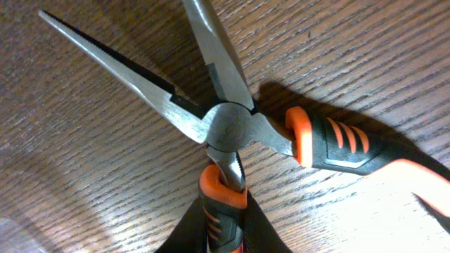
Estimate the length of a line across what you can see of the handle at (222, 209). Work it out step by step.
Physical span ≈ 1.4 cm
Edges: (202, 209), (245, 209)
Span in the image = 245 − 202 = 43 px
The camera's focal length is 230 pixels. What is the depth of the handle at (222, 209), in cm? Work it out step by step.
Distance from the camera = focal length × physical span / span in the image = 230 × 1.4 / 43 = 7.5 cm
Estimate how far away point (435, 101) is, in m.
0.079
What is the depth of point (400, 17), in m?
0.069
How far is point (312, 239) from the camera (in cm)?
10.5
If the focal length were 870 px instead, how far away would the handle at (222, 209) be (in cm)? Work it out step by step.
Distance from the camera = focal length × physical span / span in the image = 870 × 1.4 / 43 = 28.3 cm
